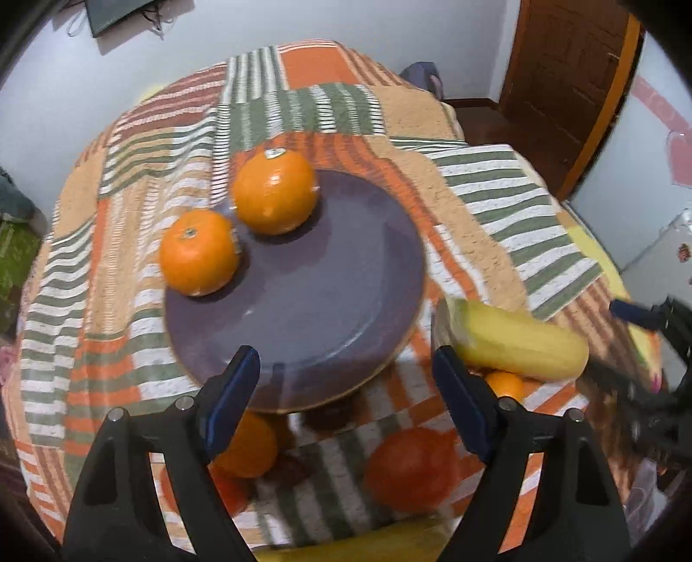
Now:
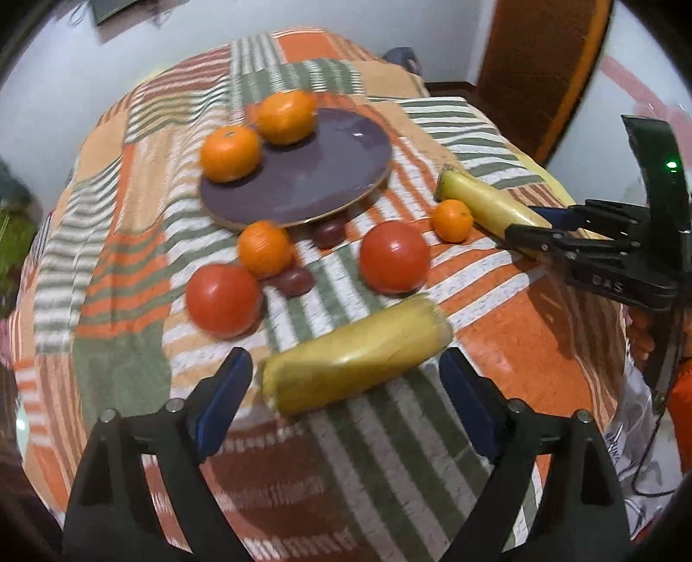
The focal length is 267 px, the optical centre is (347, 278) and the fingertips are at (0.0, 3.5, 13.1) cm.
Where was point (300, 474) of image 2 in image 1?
out of view
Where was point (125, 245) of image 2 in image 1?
[96, 354]
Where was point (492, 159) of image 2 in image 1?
[552, 255]
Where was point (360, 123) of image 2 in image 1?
[378, 202]
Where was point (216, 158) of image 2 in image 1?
[177, 270]
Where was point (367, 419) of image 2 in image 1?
out of view
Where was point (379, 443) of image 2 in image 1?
out of view
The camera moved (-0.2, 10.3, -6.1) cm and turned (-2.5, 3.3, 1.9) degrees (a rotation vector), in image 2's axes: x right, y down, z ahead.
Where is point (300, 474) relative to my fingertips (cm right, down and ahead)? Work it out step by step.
Same point in image 1: out of view, so can't triangulate
Estimated depth ≈ 11.2 cm
Right of the camera ≈ -2.5 cm
Down from the camera ≈ 10.5 cm
From the fingertips = (right, down, depth) - fingertips = (-2.5, 10.5, 11.2) - (0.0, 3.5, 13.1) = (-2.5, 7.0, -1.9) cm
Would closing now pinch that exact spot? no
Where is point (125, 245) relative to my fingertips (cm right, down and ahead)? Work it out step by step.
Same point in image 1: (96, 354)
Lens distortion: too large to triangulate
Estimated depth ≈ 20.1 cm
Right of the camera ≈ -22.7 cm
Down from the camera ≈ -3.4 cm
From the fingertips = (right, down, depth) - fingertips = (-22.7, -3.4, 20.1) - (0.0, 3.5, 13.1) = (-22.7, -6.9, 7.0) cm
Would closing now pinch that exact spot? no
